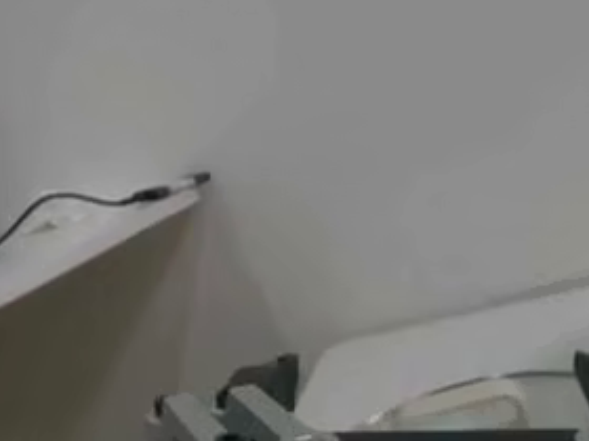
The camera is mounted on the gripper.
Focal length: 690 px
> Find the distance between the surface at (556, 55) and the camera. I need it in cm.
Approx. 63.2cm
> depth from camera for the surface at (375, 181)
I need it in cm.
Approx. 71.7cm
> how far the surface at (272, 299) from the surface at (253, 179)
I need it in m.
Approx. 0.136m
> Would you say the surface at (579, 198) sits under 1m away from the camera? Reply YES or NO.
YES
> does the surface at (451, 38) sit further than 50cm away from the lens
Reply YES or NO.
YES
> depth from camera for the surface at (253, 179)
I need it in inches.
Approx. 29.7in
